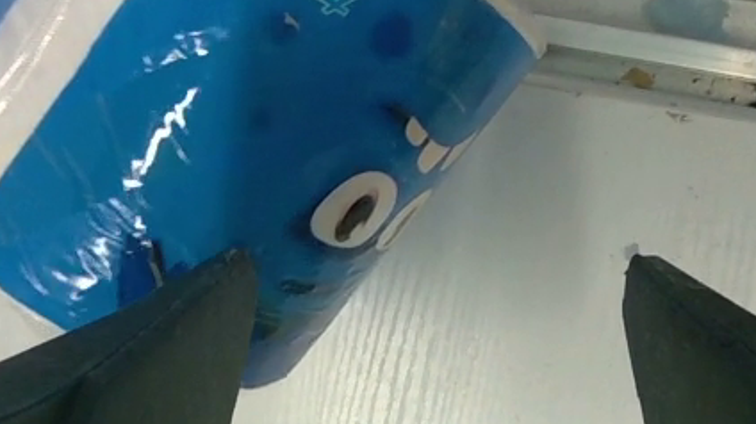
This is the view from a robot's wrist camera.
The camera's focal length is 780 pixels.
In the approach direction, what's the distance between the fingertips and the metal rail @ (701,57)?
10.6cm along the approach axis.
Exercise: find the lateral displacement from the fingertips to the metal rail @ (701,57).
8.3cm right.
